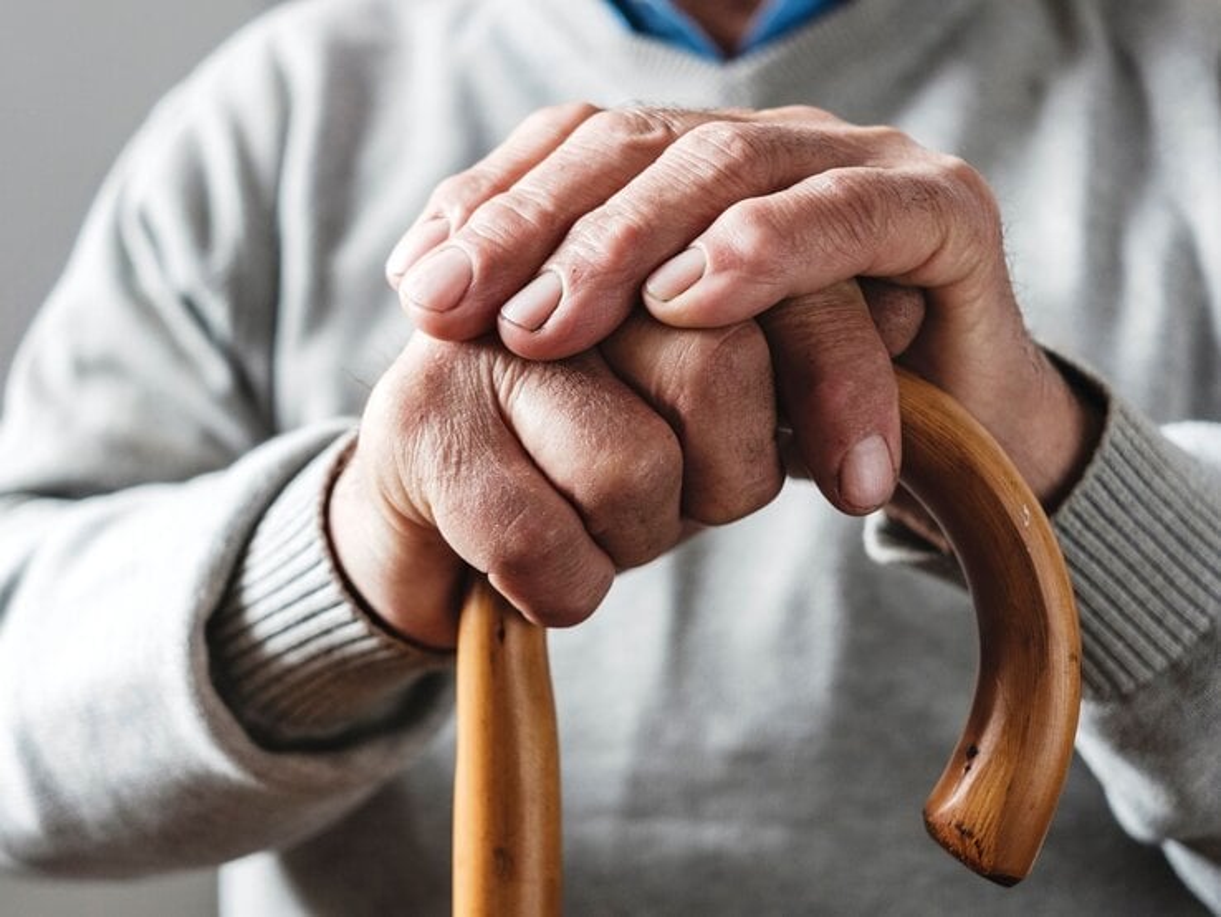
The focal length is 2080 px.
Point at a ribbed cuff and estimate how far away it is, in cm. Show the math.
Pixel: (306, 633)
Edges: (283, 490), (326, 745)
Apparent span = sqrt((326 - 283)^2 + (745 - 490)^2) = 259 px
True span: about 6.7 cm
Depth = focal length * true span / apparent span = 2080 * 6.7 / 259 = 53.8 cm
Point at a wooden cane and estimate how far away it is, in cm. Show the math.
Pixel: (975, 773)
Edges: (459, 793), (1074, 609)
Apparent span = sqrt((1074 - 459)^2 + (793 - 609)^2) = 642 px
True span: about 12.8 cm
Depth = focal length * true span / apparent span = 2080 * 12.8 / 642 = 41.5 cm
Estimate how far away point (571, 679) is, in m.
0.66
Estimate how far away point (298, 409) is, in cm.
70.6
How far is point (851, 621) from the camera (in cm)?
64.8
